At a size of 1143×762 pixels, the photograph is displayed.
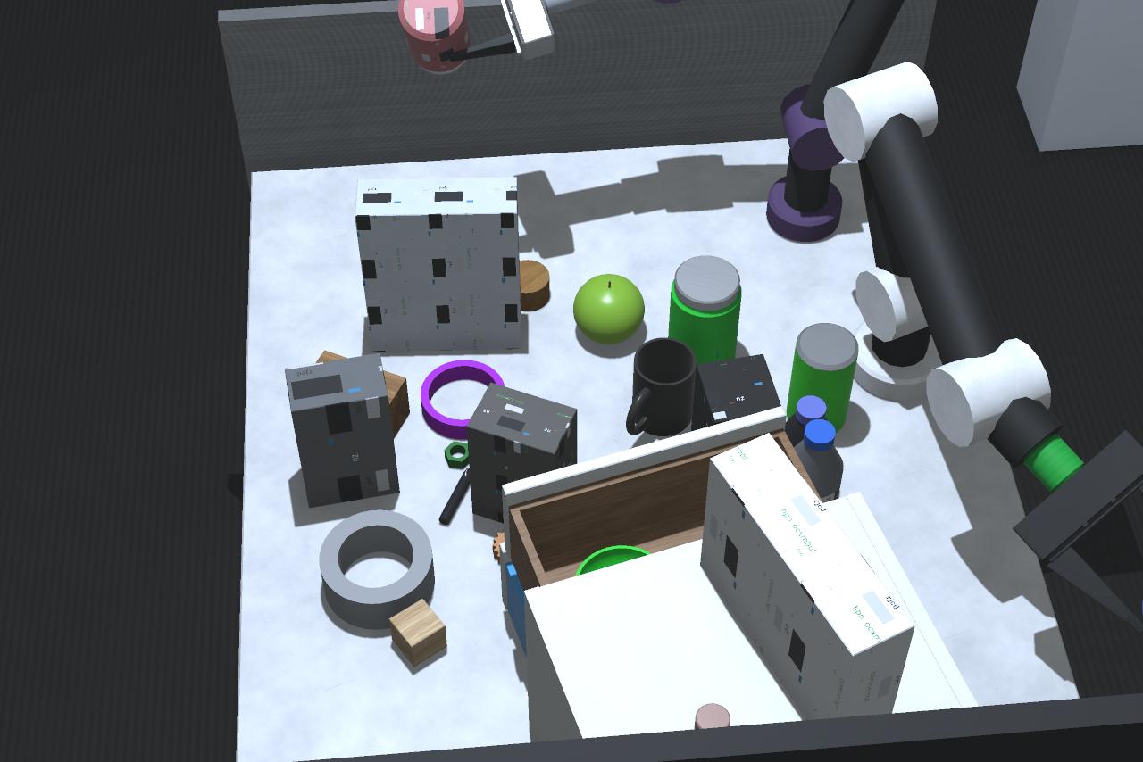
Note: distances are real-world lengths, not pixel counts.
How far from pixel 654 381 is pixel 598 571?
476 millimetres

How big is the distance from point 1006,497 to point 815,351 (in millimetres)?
261

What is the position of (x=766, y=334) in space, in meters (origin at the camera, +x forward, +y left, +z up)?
(2.138, -0.223, 0.053)

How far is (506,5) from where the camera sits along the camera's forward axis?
197.0cm

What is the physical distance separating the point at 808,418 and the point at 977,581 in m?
0.245

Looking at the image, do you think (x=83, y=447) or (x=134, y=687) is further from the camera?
(x=83, y=447)

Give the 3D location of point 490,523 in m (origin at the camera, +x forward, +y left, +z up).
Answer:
(1.972, 0.085, -0.150)

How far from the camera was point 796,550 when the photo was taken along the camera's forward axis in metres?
1.455

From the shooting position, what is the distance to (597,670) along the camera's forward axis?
1.567 m

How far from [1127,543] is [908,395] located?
1.144 m

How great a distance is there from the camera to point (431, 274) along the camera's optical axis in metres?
2.024

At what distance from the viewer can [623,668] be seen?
5.145 ft

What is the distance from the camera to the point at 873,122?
189.2 centimetres

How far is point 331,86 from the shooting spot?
7.367ft

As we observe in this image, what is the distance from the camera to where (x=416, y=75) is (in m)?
2.244

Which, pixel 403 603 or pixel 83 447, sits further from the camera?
pixel 83 447

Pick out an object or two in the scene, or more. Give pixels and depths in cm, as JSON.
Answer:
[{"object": "can", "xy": [824, 369], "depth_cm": 195.1}]

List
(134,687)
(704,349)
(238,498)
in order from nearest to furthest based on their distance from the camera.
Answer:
(704,349) < (134,687) < (238,498)
